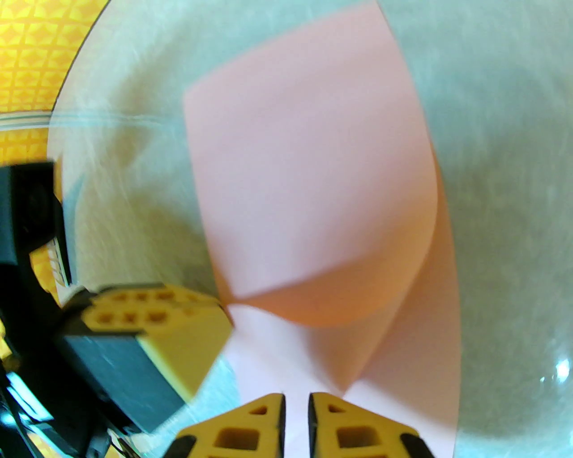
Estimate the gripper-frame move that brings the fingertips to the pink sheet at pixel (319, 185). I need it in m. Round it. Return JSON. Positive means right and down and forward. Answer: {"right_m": 0.01, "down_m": -0.06, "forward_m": 0.04}
